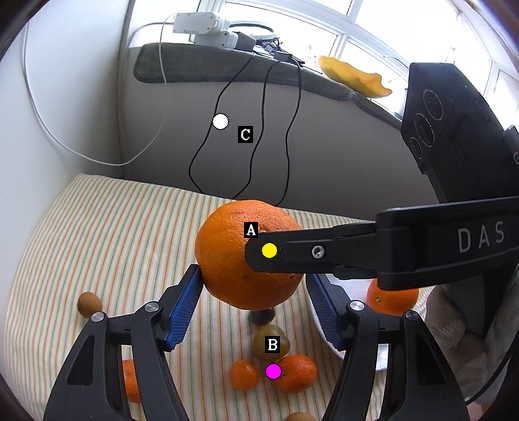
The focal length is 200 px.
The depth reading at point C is 338 mm.
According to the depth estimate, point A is 85 mm from the camera.
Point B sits 133 mm from the camera.
